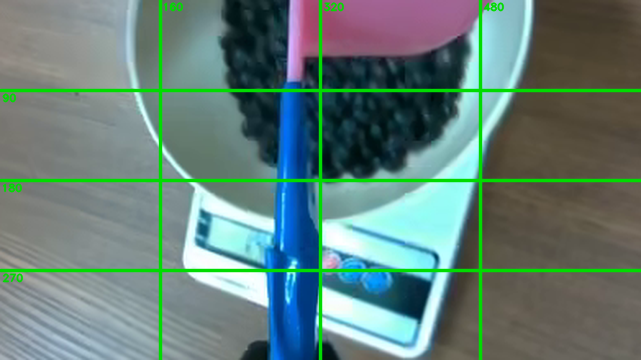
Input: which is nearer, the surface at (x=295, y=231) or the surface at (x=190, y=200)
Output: the surface at (x=295, y=231)
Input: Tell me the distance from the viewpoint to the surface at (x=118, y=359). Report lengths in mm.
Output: approx. 360 mm
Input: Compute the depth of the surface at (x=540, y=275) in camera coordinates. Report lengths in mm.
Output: approx. 284 mm
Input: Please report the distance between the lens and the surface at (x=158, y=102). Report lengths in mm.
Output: approx. 241 mm
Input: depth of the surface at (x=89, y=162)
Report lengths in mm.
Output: approx. 367 mm
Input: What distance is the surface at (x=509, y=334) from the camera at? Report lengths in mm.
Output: approx. 288 mm
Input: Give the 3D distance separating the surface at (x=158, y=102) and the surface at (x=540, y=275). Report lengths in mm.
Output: approx. 213 mm
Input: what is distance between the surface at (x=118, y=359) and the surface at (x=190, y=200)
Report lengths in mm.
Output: approx. 124 mm
